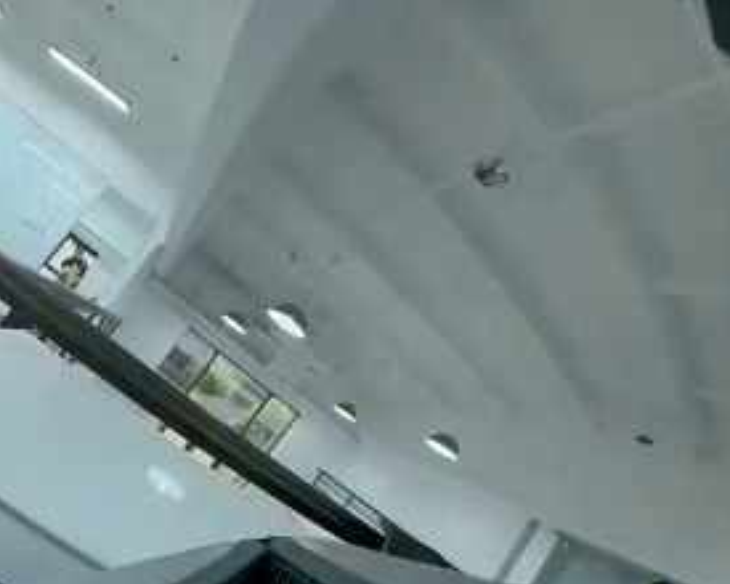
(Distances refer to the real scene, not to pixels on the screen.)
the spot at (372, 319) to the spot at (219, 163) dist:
3.38 metres
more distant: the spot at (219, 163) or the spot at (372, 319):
the spot at (372, 319)
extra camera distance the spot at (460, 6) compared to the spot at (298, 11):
1.02 metres
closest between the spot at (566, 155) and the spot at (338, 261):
the spot at (566, 155)
